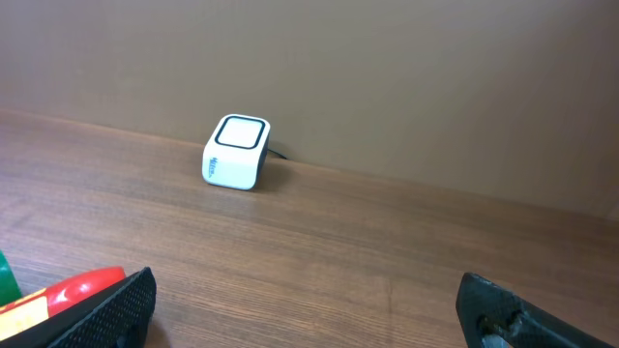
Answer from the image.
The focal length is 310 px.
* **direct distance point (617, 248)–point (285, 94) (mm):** 620
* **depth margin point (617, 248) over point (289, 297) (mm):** 183
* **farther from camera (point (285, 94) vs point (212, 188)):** point (285, 94)
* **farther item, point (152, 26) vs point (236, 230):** point (152, 26)
